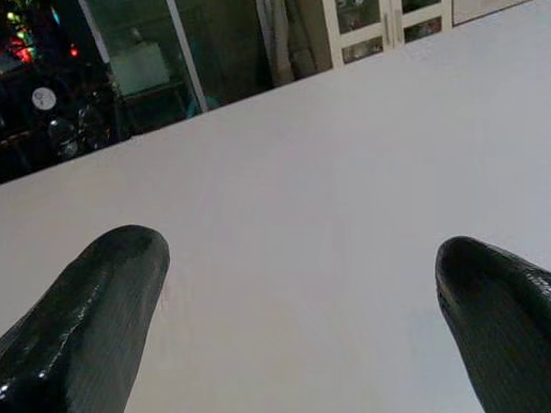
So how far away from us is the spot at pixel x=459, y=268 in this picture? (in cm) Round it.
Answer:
9
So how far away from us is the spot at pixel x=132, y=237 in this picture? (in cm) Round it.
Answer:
9
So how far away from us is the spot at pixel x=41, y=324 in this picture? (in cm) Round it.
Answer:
6
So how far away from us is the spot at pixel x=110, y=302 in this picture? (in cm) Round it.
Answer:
7
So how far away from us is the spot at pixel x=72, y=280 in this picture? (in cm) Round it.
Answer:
7
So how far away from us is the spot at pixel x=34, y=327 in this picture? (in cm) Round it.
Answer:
6
